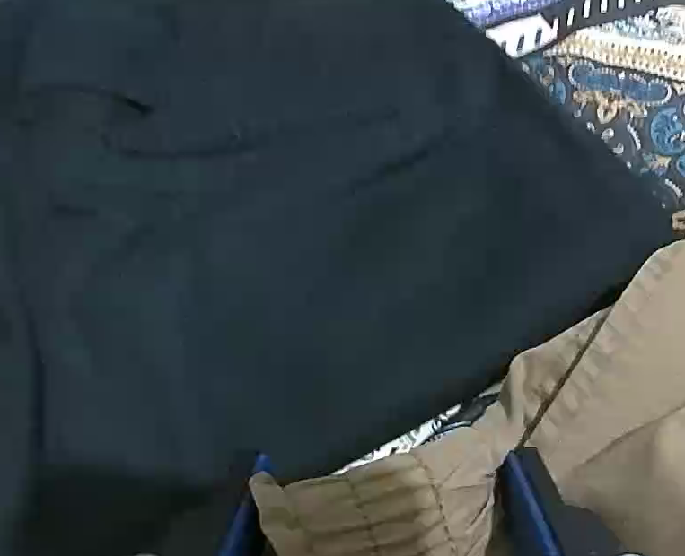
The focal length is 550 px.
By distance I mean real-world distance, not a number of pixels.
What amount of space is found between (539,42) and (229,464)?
23.6 centimetres

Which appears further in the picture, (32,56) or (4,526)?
(32,56)

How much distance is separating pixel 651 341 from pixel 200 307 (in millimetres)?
126

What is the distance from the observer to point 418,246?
17.4 centimetres

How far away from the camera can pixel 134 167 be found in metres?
0.180

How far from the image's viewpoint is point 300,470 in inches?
5.53

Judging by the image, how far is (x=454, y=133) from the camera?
0.199 m

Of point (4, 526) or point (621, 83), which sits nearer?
point (4, 526)

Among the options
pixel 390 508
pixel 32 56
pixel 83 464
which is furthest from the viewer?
pixel 32 56

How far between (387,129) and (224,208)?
6.7 cm

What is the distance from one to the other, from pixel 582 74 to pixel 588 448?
0.575 ft

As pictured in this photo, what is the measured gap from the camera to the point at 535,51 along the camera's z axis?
24.3 centimetres

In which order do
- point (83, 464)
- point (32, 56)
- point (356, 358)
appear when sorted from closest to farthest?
point (83, 464) < point (356, 358) < point (32, 56)

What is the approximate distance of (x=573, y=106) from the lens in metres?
0.215

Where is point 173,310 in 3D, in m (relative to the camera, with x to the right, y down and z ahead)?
(-0.050, 0.009, 0.158)

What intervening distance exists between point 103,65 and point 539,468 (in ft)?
0.680

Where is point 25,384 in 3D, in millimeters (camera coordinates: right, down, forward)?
(-91, 28, 137)

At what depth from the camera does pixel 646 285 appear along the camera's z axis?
132mm

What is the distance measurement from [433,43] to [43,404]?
204mm

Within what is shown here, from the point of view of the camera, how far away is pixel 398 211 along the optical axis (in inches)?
7.16

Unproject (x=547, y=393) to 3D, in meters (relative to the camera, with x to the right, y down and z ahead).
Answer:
(0.052, 0.029, 0.131)

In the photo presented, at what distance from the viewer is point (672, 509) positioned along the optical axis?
95mm

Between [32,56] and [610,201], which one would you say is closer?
[610,201]
